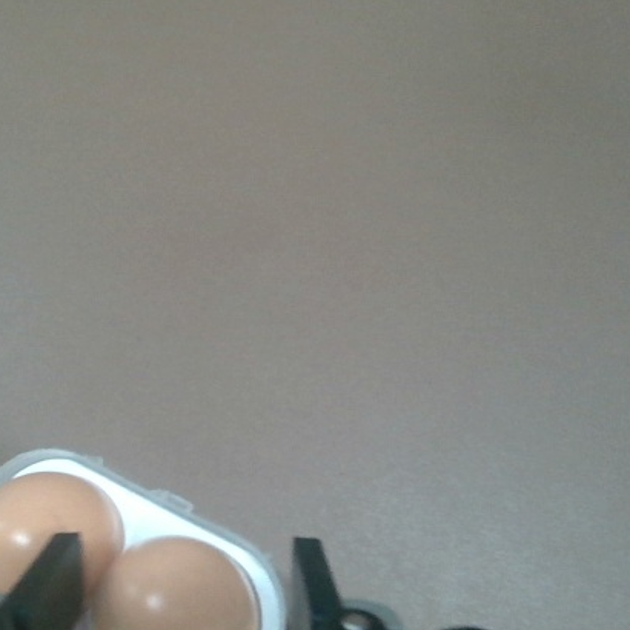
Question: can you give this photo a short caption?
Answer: brown eggs at the edge of a bare surface

Question: In the gripper's own frame, where vertically is the egg near [179, 616] compared with the gripper's line of pointing in cm?
Answer: 0.3 centimetres down.

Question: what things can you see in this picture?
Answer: two brown eggs, a white container, black gripper parts, a plain grayish-brown surface

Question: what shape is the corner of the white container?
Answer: it's rounded rather than sharp.

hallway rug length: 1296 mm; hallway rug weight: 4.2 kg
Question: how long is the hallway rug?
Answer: 1296 mm

